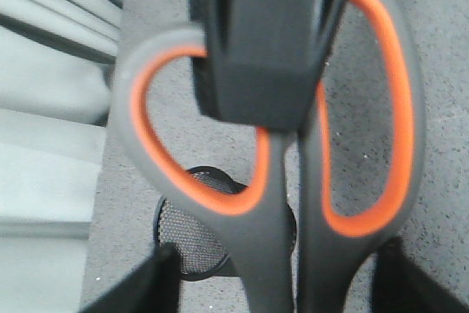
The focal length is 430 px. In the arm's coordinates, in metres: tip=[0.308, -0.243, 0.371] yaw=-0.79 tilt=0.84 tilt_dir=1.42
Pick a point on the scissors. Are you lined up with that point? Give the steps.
Scissors: pixel (287, 223)
Spot straight below the gripper: (277, 274)
Offset right in the picture ~ 0.006 m
Offset up in the picture ~ 0.013 m
Picture right, in the arm's axes = (cos(yaw), sin(yaw)) = (cos(-0.79), sin(-0.79)) = (0.704, -0.710)
Picture up, in the arm's axes = (-sin(yaw), cos(yaw)) = (0.710, 0.704)
Move = offset right * picture right + offset up * picture up = 0.006 * (0.704, -0.710) + 0.013 * (0.710, 0.704) = (0.013, 0.005) m
New position = tip + move = (0.308, -0.243) + (0.013, 0.005) = (0.321, -0.238) m
Distance to move = sqrt(0.013**2 + 0.005**2) = 0.014 m
Lined up (within 0.02 m)? 0.014 < 0.02, so yes
